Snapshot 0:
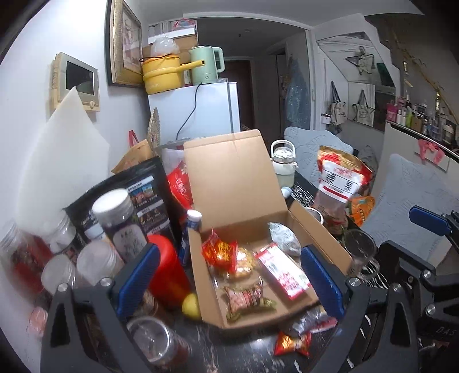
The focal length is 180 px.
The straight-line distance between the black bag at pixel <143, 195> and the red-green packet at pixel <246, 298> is two hundred eighty-five millimetres.
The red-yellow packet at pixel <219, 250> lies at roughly three hundred eighty-one millimetres from the camera.
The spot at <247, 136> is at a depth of four hundred ninety-five millimetres.
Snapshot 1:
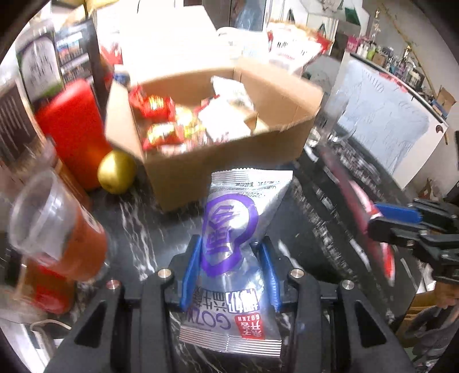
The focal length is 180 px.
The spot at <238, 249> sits ninety millimetres from the camera.
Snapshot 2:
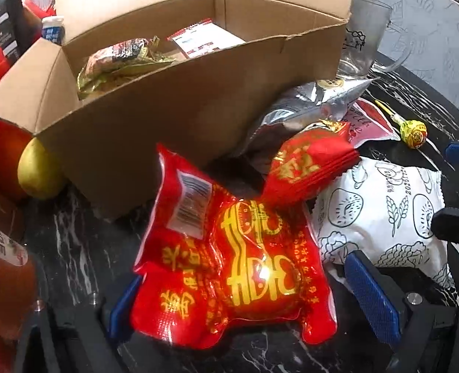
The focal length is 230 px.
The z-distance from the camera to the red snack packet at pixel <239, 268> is ninety-four millimetres.
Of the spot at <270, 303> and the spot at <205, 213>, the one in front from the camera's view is the spot at <270, 303>.
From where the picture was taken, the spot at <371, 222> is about ninety-six millimetres away.
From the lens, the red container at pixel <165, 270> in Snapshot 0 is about two hundred sixty millimetres away.
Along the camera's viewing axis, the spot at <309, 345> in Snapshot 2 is ninety-six millimetres out.
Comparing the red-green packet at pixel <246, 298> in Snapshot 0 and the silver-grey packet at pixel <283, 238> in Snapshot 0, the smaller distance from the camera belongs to the red-green packet.
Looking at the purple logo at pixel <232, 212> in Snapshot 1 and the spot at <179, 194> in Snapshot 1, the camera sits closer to the purple logo at pixel <232, 212> in Snapshot 1.
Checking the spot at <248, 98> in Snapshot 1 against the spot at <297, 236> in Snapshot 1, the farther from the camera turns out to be the spot at <248, 98> in Snapshot 1.
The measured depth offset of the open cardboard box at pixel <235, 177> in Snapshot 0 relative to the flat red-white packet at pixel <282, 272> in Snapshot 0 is one hundred twenty-three millimetres.
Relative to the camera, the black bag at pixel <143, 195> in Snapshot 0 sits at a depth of three hundred twenty-two millimetres.
